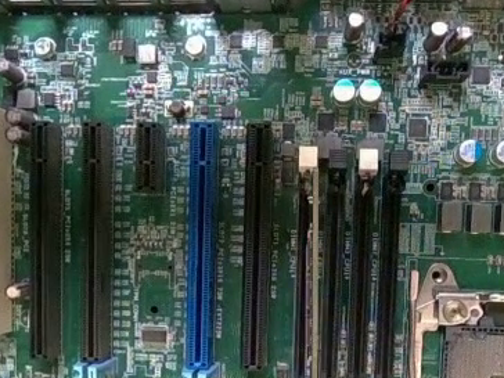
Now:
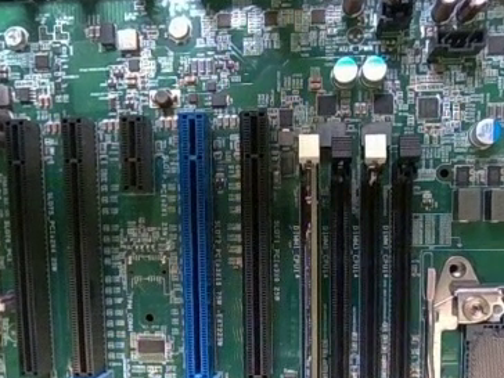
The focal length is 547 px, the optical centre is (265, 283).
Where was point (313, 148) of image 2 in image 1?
[312, 159]
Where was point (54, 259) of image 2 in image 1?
[68, 251]
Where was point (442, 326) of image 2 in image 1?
[424, 327]
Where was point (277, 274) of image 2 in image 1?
[275, 274]
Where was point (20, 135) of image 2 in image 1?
[44, 135]
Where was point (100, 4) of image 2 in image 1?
[123, 21]
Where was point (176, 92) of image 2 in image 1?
[189, 103]
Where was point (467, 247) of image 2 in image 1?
[448, 255]
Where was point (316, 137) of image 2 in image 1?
[315, 149]
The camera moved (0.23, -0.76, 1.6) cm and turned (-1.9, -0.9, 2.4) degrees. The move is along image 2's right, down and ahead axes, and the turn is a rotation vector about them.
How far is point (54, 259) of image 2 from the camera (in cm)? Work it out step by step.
Match in image 1: (68, 251)
Lens distortion: small
With the camera's turn undone = (68, 251) rotated by (1.9, 0.9, -2.4) degrees = (76, 241)
Disparity in x = 76 - 54 = 22 px
Pixels from centre = 76 - 265 = -189 px
Depth = (focal length × move right - pixels from centre × move ahead) / disparity = (547 × 0.23 - (-189) × 1.6) / 22 = (125.81 - (-302.4)) / 22 = 428.21 / 22 = 19.5 cm
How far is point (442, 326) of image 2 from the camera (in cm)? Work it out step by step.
Match in image 1: (424, 327)
Lens distortion: small
With the camera's turn undone = (424, 327) rotated by (1.9, 0.9, -2.4) degrees = (434, 302)
Disparity in y = 302 - 326 = -24 px
Pixels from centre = 302 - 283 = 19 px
Depth = (focal length × move down - pixels from centre × move ahead) / disparity = (547 × (-0.76) - 19 × 1.6) / (-24) = (-415.72 - 30.4) / (-24) = -446.12 / (-24) = 18.6 cm
